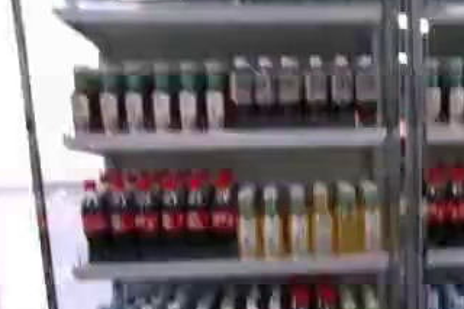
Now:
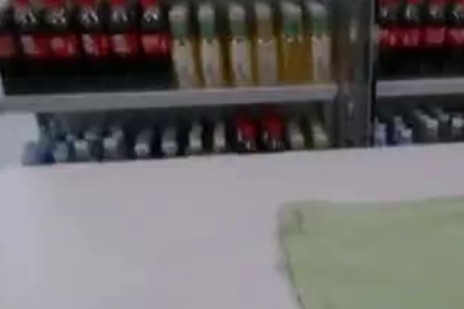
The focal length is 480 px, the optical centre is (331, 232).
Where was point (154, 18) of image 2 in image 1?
[225, 198]
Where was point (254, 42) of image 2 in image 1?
[311, 217]
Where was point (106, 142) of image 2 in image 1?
[170, 306]
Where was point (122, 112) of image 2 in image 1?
[188, 279]
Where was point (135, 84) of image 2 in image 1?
[202, 255]
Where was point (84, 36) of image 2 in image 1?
[164, 215]
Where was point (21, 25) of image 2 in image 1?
[113, 206]
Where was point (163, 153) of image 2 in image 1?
out of view
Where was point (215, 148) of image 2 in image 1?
out of view
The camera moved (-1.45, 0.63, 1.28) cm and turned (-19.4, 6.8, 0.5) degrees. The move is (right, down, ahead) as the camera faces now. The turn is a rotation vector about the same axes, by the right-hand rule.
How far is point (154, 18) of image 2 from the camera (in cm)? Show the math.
In image 1: (225, 198)
Lens distortion: small
Without the rotation = (225, 198) rotated by (19.4, -6.8, -0.5) degrees = (149, 20)
Disparity in x = 149 - 154 = -5 px, too small to triangulate
Depth by eye ~ 118.9 cm
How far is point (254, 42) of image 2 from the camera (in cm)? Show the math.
In image 1: (311, 217)
Lens distortion: small
Without the rotation = (311, 217) rotated by (19.4, -6.8, -0.5) degrees = (248, 45)
Disparity in x = 248 - 254 = -6 px, too small to triangulate
Depth by eye ~ 126.0 cm
